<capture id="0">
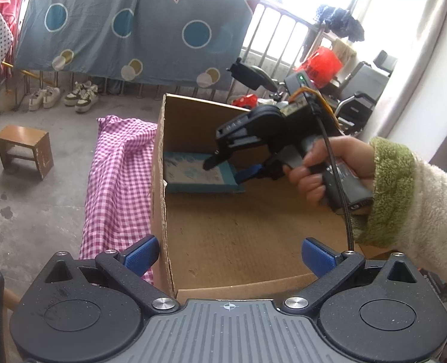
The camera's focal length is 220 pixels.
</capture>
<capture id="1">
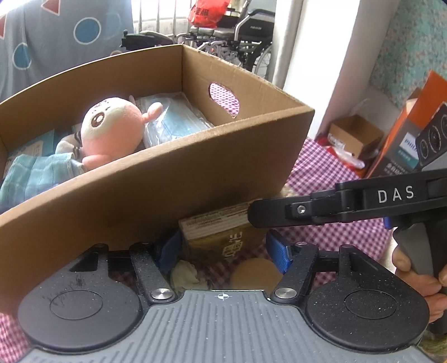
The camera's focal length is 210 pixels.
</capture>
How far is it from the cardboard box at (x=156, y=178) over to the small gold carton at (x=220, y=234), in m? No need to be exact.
0.06 m
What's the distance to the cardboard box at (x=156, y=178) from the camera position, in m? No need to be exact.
0.11 m
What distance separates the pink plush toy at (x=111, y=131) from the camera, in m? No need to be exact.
0.20 m
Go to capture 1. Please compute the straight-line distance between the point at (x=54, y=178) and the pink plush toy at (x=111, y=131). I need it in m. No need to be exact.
0.09 m
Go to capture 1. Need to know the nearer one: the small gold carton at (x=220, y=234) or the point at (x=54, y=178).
the small gold carton at (x=220, y=234)
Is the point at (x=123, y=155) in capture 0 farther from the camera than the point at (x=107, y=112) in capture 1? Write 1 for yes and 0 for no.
1
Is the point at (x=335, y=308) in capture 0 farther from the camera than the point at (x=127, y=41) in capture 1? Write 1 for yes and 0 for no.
0
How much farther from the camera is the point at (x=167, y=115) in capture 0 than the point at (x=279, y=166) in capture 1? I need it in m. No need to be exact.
0.12 m
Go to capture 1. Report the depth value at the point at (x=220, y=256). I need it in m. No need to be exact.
0.17 m
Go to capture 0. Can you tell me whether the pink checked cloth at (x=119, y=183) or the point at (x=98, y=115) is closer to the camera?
the pink checked cloth at (x=119, y=183)
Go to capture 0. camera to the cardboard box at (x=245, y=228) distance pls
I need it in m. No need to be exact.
0.30 m
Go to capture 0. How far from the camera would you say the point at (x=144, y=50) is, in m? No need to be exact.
1.28 m
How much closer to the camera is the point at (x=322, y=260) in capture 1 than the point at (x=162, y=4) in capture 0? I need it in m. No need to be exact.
0.99 m
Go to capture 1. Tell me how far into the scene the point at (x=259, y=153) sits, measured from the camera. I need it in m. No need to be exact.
0.15 m
